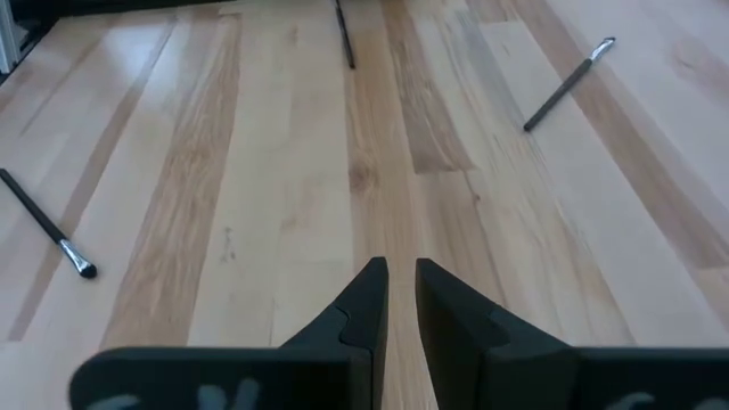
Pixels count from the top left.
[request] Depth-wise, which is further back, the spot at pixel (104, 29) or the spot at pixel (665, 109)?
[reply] spot at pixel (104, 29)
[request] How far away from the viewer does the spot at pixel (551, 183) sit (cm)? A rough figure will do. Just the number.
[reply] 23
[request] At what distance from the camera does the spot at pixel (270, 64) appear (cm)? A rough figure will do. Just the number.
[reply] 33
